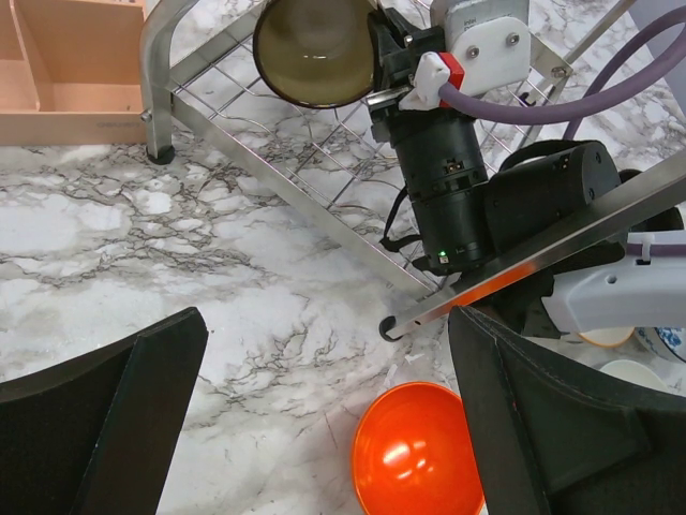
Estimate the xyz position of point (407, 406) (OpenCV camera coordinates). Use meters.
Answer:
(0.048, 0.113, 0.333)

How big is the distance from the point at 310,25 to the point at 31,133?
23.9cm

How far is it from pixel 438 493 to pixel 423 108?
28.2 cm

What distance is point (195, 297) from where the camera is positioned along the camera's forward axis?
344mm

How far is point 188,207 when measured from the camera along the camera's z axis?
14.42 inches

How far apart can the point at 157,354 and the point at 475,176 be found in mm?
227

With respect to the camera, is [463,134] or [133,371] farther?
[463,134]

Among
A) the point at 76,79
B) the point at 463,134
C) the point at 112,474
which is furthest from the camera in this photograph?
the point at 76,79

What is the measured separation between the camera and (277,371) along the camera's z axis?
347 mm

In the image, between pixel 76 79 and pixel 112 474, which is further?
pixel 76 79

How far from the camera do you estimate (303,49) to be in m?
0.360

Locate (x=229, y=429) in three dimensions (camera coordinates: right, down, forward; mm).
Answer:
(-90, 128, 321)

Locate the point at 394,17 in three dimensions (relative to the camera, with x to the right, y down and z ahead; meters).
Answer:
(0.036, -0.186, 0.317)

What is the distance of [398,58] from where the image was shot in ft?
0.812

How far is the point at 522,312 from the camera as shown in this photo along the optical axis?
0.293 metres

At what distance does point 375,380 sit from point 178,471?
170mm

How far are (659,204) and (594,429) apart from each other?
0.463 ft

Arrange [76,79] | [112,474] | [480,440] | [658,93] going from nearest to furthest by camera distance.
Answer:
[112,474], [480,440], [76,79], [658,93]

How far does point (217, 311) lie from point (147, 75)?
0.181 metres

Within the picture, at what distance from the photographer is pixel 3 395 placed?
73 mm

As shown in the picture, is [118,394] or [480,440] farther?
[480,440]

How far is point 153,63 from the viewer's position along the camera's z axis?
0.885ft

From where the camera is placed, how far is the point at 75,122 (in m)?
0.326
